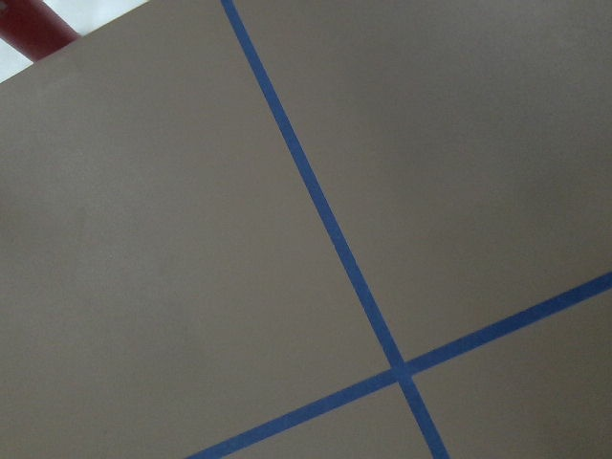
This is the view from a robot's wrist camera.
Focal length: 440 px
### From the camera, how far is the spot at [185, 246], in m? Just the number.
0.361

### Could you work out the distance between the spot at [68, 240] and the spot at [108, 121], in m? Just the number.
0.111

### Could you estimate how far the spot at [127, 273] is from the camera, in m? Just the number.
0.366

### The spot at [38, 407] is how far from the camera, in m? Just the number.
0.357

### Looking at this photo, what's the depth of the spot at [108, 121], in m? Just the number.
0.399

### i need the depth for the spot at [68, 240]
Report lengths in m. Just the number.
0.383

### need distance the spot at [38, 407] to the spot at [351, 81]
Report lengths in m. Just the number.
0.366

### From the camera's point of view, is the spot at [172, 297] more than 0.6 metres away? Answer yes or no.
No

